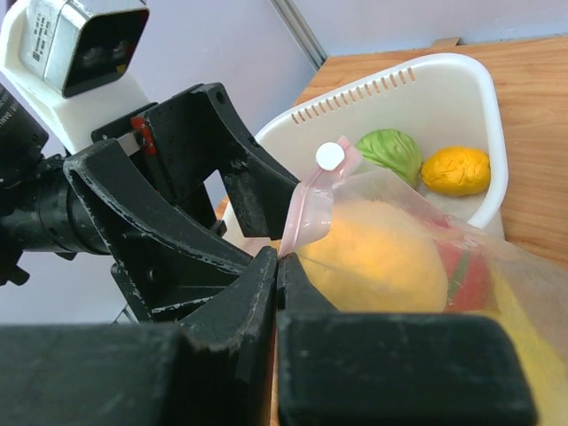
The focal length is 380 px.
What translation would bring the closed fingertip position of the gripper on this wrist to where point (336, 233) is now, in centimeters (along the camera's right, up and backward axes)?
(2.3, 0.9, -0.6)

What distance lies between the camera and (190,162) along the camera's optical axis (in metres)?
0.213

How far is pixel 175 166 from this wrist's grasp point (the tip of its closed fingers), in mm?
86

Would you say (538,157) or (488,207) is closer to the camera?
(488,207)

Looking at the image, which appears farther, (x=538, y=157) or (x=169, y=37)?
(x=169, y=37)

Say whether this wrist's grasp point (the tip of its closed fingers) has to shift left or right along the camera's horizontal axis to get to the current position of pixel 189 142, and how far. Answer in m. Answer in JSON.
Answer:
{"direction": "left", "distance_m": 0.050}

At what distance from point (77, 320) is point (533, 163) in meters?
0.818

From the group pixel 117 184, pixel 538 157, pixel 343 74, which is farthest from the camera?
pixel 343 74

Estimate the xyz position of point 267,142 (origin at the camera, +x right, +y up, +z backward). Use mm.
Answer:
(-24, 108, -582)

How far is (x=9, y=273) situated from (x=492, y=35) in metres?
0.745

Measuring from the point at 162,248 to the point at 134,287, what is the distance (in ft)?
0.066

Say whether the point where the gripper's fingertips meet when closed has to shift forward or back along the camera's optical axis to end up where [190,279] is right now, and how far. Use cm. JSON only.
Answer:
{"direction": "forward", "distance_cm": 2.8}

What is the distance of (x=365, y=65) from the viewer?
810 millimetres

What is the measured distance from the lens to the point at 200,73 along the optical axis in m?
0.785

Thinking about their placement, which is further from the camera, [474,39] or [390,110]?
[474,39]

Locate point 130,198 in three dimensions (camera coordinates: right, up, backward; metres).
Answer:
(-0.060, 0.006, -0.152)

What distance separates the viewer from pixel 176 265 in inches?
6.89

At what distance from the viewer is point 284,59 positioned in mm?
904

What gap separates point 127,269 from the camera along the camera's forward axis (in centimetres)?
16.1

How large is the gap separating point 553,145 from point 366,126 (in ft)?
0.769

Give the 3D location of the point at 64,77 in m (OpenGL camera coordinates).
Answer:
(-0.091, 0.056, -0.159)

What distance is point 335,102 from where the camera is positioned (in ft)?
1.726

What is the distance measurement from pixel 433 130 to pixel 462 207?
11.0cm

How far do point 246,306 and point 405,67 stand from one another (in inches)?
17.89

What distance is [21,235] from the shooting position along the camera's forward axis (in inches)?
8.91

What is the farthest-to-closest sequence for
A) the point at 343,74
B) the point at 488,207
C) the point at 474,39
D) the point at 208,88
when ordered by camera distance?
1. the point at 343,74
2. the point at 474,39
3. the point at 488,207
4. the point at 208,88

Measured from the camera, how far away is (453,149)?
46.6cm
